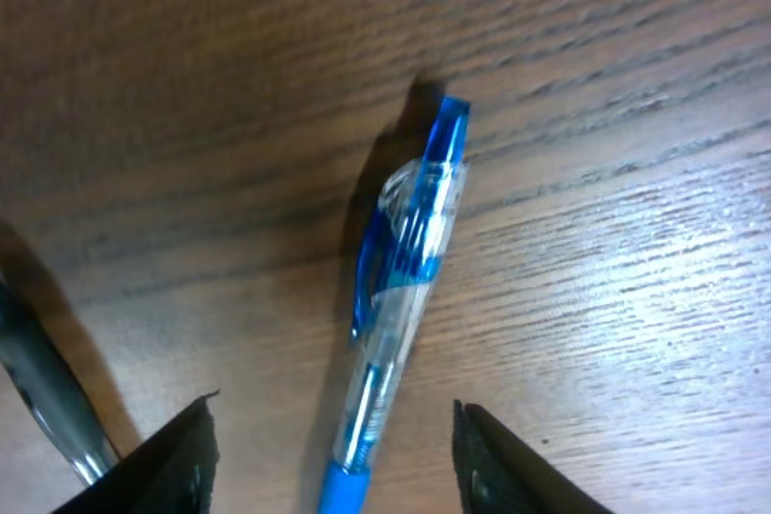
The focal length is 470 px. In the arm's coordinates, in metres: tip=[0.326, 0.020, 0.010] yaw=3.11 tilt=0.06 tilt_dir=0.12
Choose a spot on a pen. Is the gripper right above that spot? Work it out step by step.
Pen: at (406, 237)
Where the gripper would land: (342, 363)
Error right in the image: about 0.013 m
Error up in the image: about 0.037 m
Image right, in the arm's axes = (cos(yaw), sin(yaw)) = (cos(3.11), sin(3.11)) = (-1.000, 0.032)
Image up, in the arm's axes = (-sin(yaw), cos(yaw)) = (-0.032, -1.000)
Move = error right * image right + error up * image up = 0.013 * (-1.000, 0.032) + 0.037 * (-0.032, -1.000) = (-0.014, -0.037) m
Target = tip + move = (0.326, 0.020) + (-0.014, -0.037) = (0.312, -0.017) m
Distance to move = sqrt((-0.014)^2 + (-0.037)^2) = 0.040 m
Lined up (within 0.02 m)? 0.040 >= 0.02, so no
